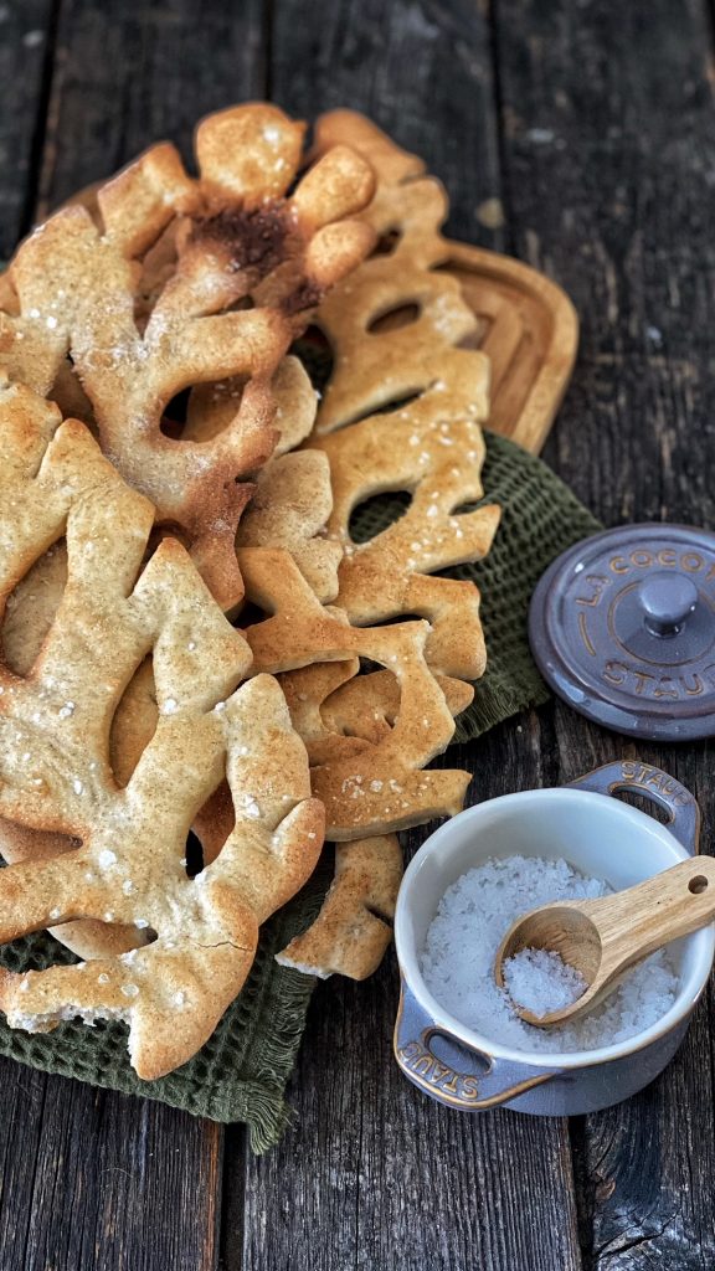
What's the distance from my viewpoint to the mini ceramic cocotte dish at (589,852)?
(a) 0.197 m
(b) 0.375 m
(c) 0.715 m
(c) 0.715 m
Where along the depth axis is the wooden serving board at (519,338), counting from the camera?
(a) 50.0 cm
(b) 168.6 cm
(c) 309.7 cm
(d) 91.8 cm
(d) 91.8 cm
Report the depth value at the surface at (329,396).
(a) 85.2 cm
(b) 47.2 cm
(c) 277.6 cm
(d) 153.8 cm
(a) 85.2 cm
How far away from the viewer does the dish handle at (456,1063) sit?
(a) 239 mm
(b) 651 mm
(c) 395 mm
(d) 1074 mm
(b) 651 mm
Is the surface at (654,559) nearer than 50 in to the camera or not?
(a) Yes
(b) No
(a) Yes
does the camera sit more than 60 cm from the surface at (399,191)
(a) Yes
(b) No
(a) Yes
